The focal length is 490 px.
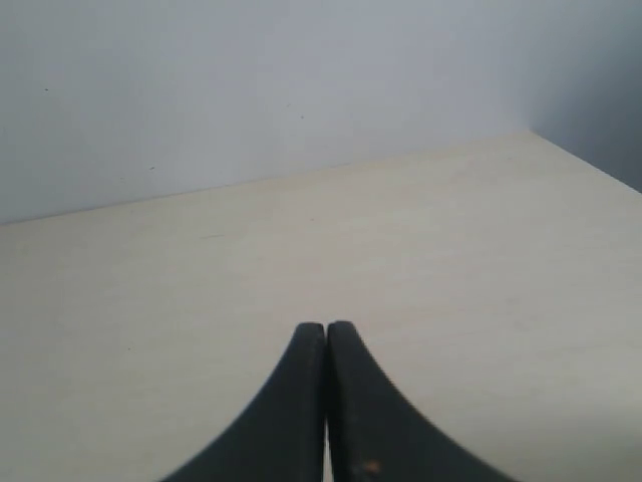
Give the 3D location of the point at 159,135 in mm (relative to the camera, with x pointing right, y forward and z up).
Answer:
(-209, 652, 114)

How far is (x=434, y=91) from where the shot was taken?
0.674 meters

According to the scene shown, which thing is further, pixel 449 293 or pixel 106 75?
pixel 106 75

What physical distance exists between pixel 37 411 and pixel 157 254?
0.213 m

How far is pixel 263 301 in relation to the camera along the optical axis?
18.11 inches

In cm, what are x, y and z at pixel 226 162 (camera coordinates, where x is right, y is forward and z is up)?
(-12.9, 68.4, 8.2)

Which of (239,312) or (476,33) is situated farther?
(476,33)

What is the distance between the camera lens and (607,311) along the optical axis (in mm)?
386

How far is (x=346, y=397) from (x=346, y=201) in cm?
53.4

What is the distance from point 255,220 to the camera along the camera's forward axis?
1.982ft

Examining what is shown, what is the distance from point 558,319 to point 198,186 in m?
0.488

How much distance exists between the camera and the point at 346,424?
7.7 cm

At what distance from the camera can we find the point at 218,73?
2.039ft

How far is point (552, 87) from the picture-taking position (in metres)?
0.698

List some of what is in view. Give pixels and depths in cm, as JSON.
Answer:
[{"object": "orange fleck", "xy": [371, 467], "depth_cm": 6.3}]

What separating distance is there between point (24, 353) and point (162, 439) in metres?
0.179

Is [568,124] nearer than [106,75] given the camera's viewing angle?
No

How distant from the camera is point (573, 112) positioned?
0.725 meters
